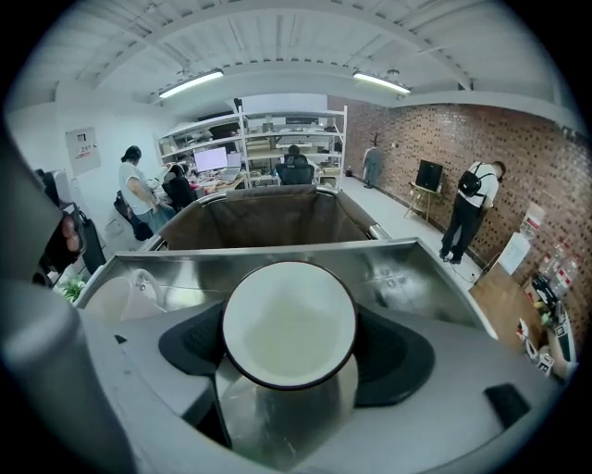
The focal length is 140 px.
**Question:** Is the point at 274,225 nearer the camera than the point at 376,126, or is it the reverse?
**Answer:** the point at 274,225

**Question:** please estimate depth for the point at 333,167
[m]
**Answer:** ~2.76 m

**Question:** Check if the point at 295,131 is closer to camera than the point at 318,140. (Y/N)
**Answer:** Y

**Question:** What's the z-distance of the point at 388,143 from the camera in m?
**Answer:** ~2.96 m

